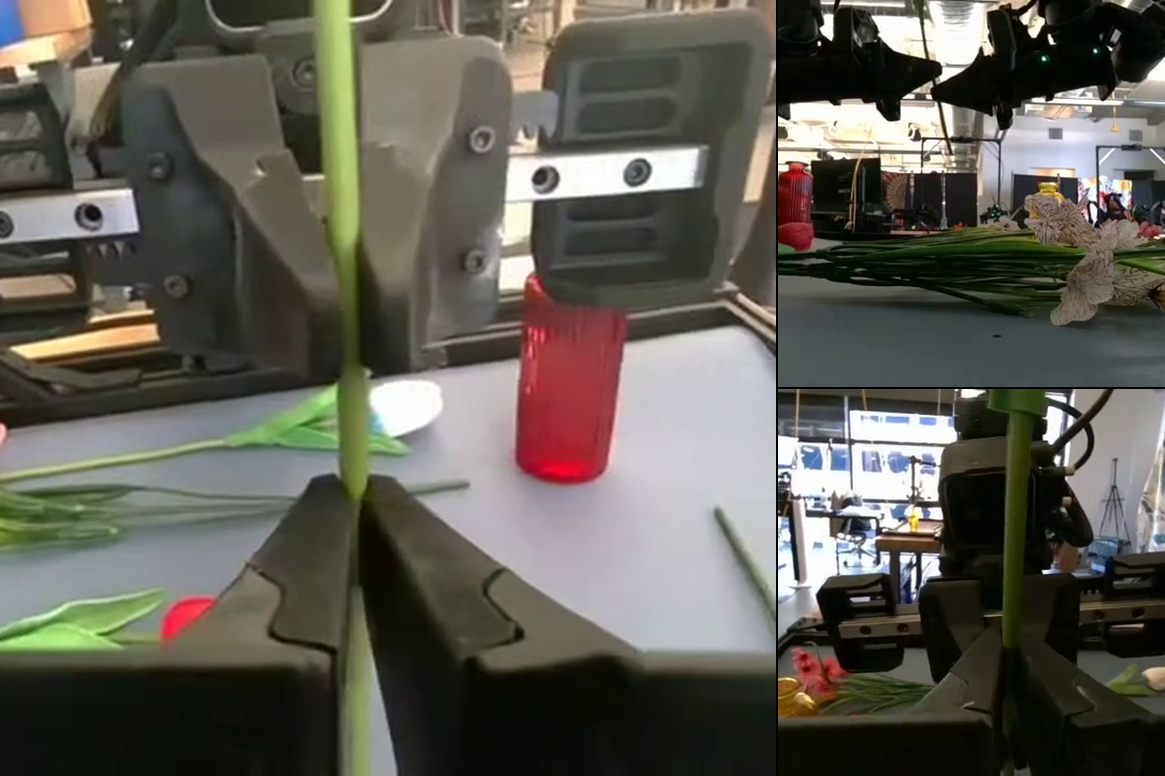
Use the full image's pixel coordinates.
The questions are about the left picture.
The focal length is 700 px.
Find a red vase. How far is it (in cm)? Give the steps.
Position in the image: (572, 375)
Edge pixels: (520, 376), (617, 383)
Apparent size = sqrt((617 - 520)^2 + (383 - 376)^2) = 97 px
True size ≈ 4.8 cm
Depth = focal length * true size / apparent size = 700 * 4.8 / 97 = 34.6 cm
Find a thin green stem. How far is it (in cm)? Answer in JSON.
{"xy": [339, 216], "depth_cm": 9.5}
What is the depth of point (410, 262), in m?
0.091
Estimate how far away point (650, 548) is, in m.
0.340
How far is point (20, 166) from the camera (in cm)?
15.9
